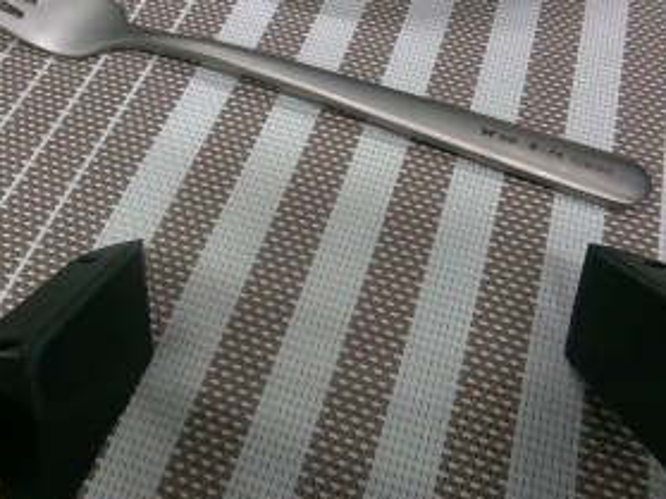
For the log: distance between the fork at pixel (328, 94) and the mat at pixel (340, 321) (mm)? Just the number. -> 55
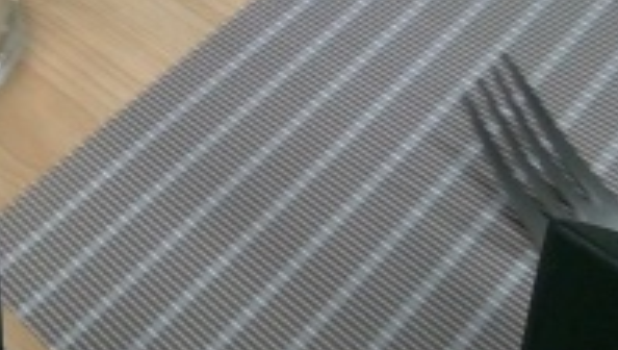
For the log: distance between the spot at (88, 60) and the fork at pixel (525, 154) (mm)? Just the number. -> 117
